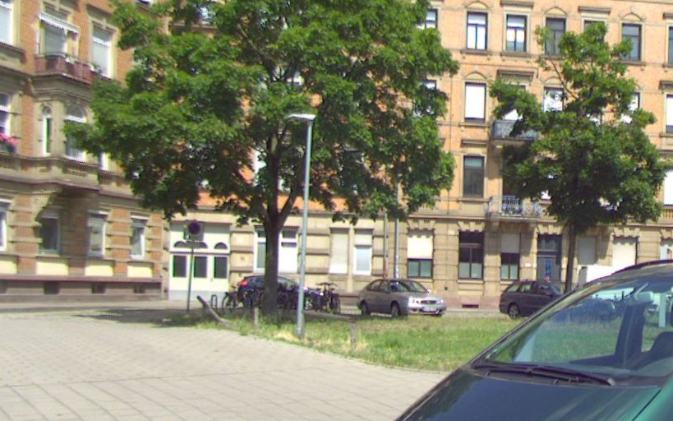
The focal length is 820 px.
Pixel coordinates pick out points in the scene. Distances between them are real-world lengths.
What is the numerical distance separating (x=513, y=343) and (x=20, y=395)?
7269 mm

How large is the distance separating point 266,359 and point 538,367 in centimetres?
1015

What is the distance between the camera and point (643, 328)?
540 cm

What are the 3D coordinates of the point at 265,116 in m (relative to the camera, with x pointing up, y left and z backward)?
(2.17, 1.62, -20.84)

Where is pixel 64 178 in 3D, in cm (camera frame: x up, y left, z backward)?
(108, 1016, -3378)

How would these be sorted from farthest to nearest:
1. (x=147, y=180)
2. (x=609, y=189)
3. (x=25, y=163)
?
(x=25, y=163) > (x=147, y=180) > (x=609, y=189)

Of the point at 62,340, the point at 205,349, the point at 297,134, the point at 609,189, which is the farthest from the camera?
the point at 609,189

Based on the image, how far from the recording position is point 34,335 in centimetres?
1902

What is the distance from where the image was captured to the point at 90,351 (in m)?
15.4

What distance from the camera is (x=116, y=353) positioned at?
49.3ft

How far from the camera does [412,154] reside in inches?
917

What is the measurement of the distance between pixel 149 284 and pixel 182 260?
424 cm

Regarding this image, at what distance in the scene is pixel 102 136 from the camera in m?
23.6

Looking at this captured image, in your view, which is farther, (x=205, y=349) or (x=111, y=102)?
(x=111, y=102)

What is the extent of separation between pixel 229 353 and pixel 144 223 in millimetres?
25393

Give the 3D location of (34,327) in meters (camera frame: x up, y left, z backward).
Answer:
(-2.83, 7.28, -21.45)

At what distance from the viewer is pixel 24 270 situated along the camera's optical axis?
33415mm

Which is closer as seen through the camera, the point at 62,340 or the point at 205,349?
the point at 205,349

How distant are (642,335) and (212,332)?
48.7ft

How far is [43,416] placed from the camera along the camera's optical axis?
8.69m

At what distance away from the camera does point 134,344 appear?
647 inches

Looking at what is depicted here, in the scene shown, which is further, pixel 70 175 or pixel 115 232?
pixel 115 232

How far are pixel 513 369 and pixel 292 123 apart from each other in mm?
16633
